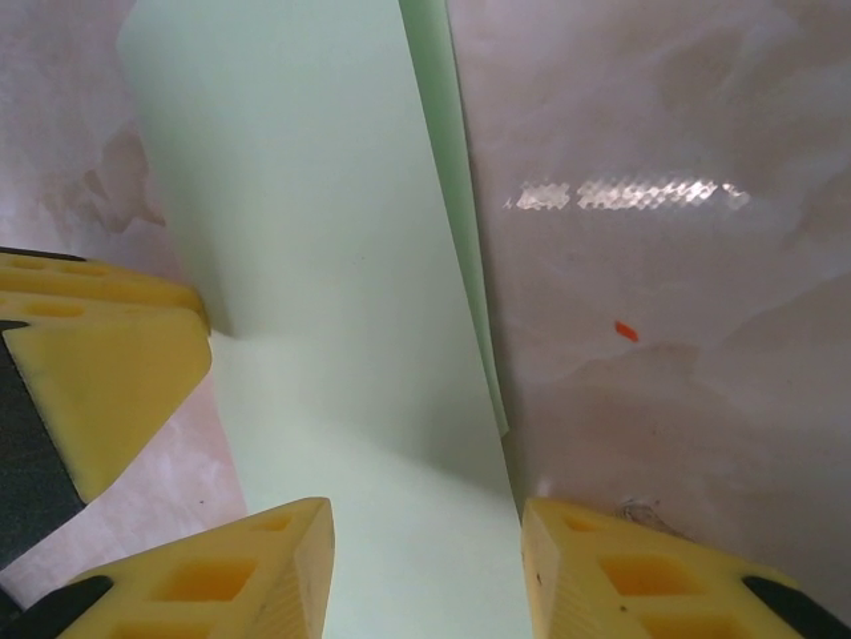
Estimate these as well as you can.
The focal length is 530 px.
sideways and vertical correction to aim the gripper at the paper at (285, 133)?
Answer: left 30 millimeters / up 61 millimeters
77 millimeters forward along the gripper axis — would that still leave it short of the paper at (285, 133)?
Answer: nope
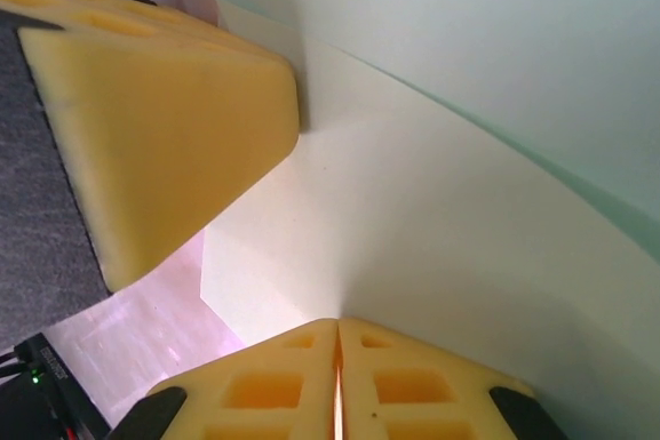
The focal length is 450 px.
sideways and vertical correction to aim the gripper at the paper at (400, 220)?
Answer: right 9 millimeters / up 33 millimeters
